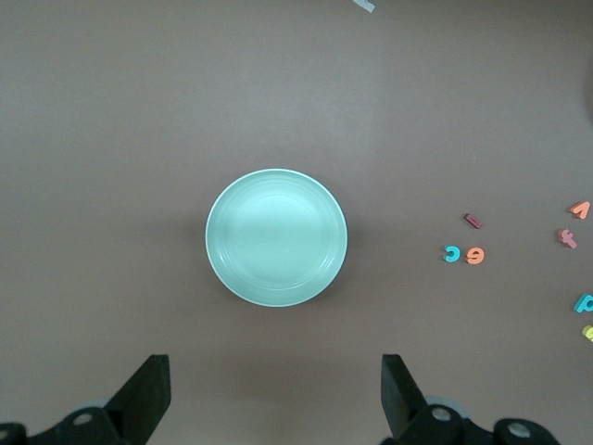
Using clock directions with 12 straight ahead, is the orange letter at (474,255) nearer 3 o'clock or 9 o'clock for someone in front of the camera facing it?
9 o'clock

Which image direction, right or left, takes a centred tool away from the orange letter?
Left

